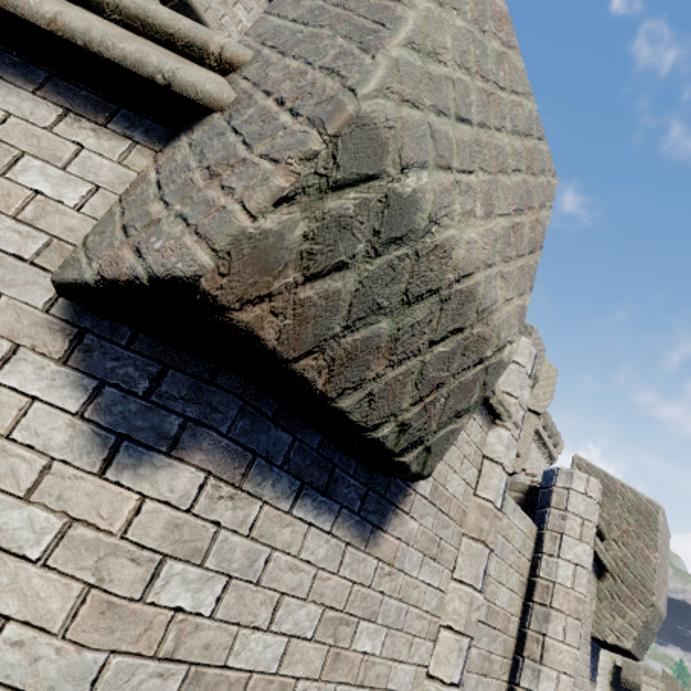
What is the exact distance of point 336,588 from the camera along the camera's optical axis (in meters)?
2.07

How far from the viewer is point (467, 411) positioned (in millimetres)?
2043

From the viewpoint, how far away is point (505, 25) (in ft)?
6.28

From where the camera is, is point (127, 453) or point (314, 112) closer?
point (314, 112)

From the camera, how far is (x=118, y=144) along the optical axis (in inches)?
74.2

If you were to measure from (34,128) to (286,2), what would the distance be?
51.6 inches

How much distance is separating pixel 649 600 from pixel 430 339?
6.15 m

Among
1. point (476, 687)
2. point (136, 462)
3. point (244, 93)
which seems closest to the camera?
point (136, 462)

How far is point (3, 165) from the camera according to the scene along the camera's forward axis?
1776 mm

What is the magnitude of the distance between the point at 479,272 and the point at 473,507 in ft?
5.86

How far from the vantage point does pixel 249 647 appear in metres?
1.74

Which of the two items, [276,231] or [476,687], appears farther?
[476,687]

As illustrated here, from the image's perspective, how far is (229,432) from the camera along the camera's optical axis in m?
1.63

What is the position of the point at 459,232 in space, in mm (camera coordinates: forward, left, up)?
(1658, -408, 400)

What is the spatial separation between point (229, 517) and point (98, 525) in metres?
0.37

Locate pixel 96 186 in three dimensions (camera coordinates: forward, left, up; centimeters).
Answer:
(181, 87, 57)

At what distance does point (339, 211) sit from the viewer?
4.35 feet

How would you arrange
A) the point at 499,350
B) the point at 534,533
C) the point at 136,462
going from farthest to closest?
the point at 534,533
the point at 499,350
the point at 136,462

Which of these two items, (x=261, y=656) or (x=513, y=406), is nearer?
(x=261, y=656)

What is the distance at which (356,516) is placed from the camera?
2.15 meters

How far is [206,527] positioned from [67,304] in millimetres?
828

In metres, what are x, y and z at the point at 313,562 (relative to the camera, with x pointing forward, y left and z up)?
(1.96, 0.11, -0.83)

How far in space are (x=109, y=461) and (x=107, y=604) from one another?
14.5 inches
